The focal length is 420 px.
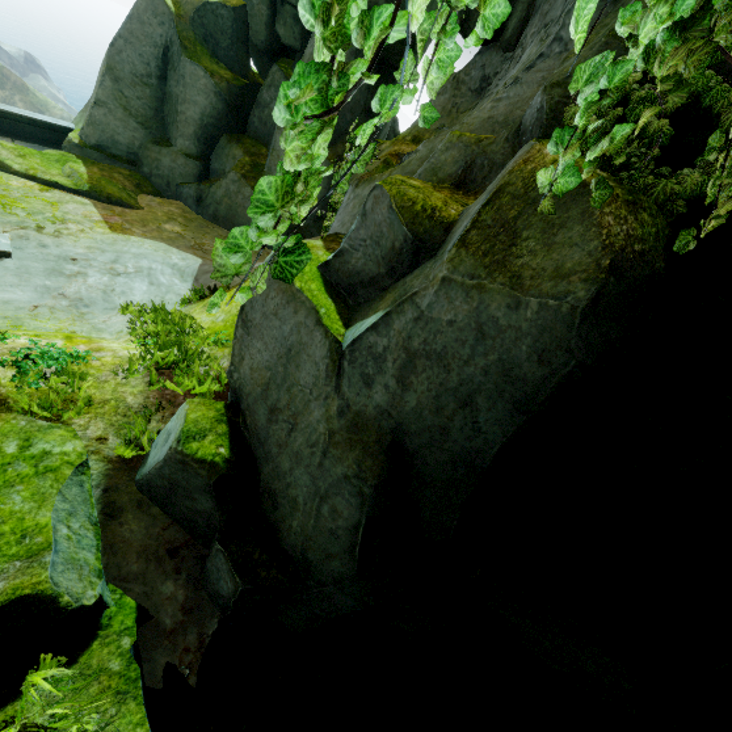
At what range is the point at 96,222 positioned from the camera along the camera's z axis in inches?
436

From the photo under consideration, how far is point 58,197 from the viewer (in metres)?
11.4

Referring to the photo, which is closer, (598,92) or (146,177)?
(598,92)

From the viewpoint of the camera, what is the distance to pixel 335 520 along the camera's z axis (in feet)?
12.5

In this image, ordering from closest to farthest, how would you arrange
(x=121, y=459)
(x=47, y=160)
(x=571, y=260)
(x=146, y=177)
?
(x=571, y=260)
(x=121, y=459)
(x=47, y=160)
(x=146, y=177)

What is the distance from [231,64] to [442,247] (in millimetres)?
15565

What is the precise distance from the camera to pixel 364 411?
146 inches

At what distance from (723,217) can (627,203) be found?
60cm

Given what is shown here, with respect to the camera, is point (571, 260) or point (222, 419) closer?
point (571, 260)

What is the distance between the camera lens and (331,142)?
13.5 metres

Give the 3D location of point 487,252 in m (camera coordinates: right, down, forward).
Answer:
(0.89, -0.82, 3.03)

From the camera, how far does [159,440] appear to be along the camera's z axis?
4634 mm

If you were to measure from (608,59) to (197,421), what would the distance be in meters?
4.17

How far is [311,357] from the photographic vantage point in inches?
157

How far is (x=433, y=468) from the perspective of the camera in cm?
362

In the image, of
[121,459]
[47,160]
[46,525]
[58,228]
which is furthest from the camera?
[47,160]

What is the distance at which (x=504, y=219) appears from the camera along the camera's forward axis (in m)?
3.11

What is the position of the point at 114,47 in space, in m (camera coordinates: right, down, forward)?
(-7.65, -9.73, 13.64)

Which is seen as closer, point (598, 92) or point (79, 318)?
point (598, 92)

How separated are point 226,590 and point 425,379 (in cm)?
287

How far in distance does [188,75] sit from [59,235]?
24.3 feet

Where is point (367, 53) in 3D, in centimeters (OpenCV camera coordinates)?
(1, -115, 159)

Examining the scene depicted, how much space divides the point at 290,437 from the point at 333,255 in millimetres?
1911
